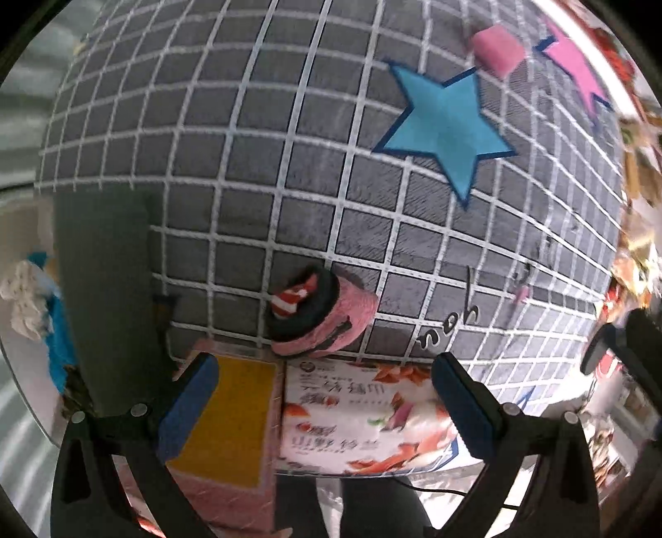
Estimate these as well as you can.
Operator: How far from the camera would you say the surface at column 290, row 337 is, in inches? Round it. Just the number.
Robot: 6
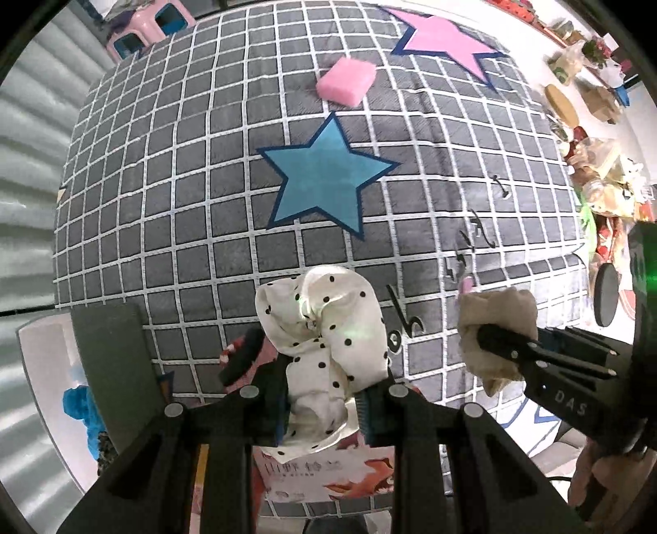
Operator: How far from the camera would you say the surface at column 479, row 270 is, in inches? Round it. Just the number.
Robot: 9
